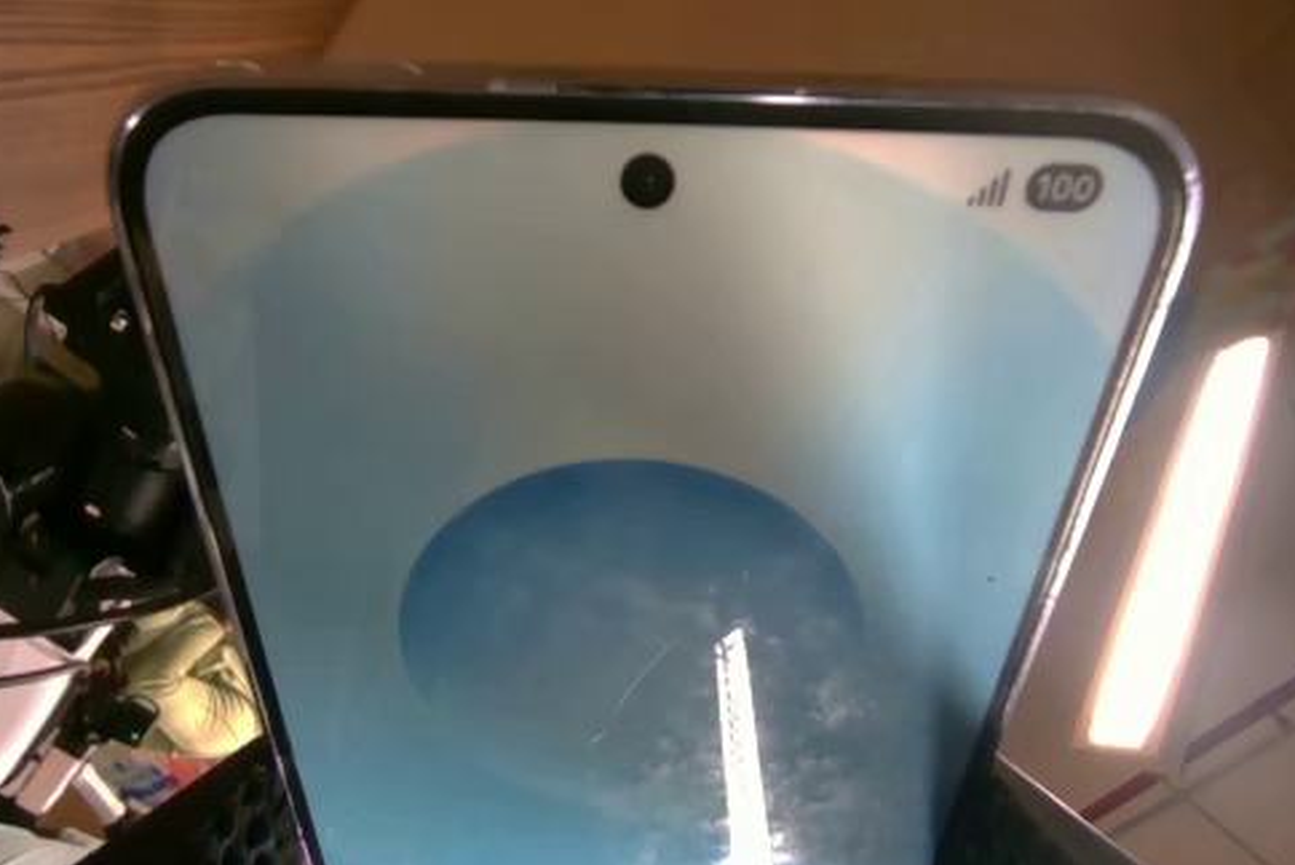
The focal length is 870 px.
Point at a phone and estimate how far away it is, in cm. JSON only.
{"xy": [651, 368], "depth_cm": 6.1}
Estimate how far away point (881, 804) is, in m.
0.084
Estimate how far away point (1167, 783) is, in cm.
179.7
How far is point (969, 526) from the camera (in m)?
0.067
